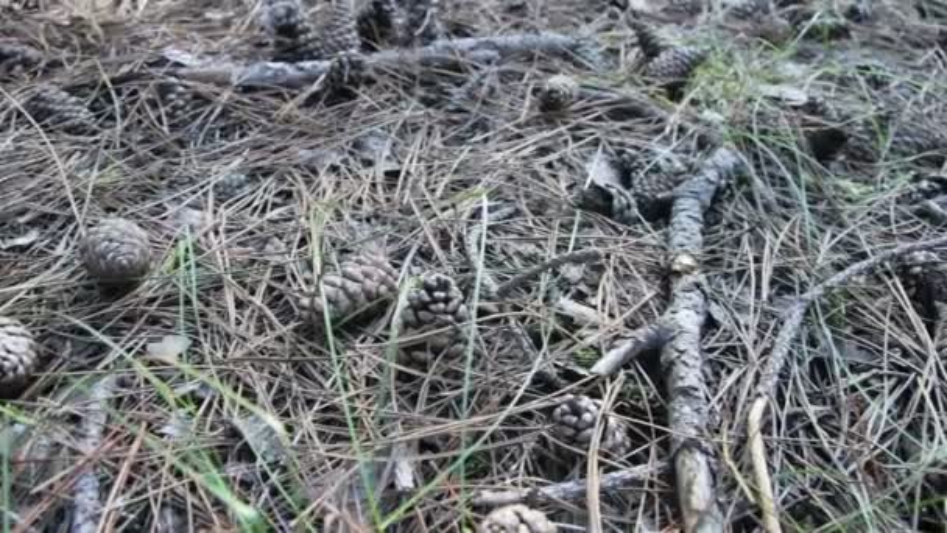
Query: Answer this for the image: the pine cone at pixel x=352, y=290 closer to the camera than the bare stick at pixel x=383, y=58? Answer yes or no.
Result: Yes.
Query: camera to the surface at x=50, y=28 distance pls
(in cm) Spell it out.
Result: One hundred twenty-five centimetres.
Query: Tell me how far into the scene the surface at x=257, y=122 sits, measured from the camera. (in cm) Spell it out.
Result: One hundred sixteen centimetres.
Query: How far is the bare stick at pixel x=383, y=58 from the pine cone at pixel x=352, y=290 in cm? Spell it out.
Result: Thirty-four centimetres.
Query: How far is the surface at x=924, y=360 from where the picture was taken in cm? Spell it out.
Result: Ninety-seven centimetres.
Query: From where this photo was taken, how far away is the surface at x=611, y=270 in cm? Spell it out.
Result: One hundred two centimetres.
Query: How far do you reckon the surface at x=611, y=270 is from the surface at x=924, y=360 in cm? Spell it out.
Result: Twenty-three centimetres.
